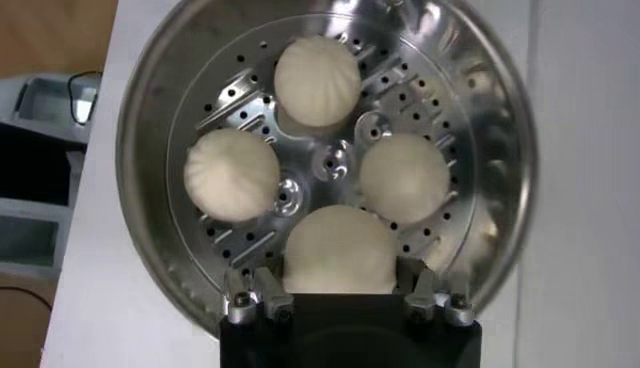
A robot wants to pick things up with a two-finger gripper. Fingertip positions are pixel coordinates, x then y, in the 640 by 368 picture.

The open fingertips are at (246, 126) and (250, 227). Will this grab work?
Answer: Yes

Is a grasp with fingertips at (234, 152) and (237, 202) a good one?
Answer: No

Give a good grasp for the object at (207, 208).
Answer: [[234, 230], [237, 125]]

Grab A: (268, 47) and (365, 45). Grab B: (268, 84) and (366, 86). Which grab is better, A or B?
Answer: B

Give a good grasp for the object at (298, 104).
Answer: [[267, 78], [367, 95]]

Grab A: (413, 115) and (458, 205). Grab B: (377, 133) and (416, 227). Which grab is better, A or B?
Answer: B

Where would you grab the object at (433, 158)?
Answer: [[382, 131], [419, 227]]

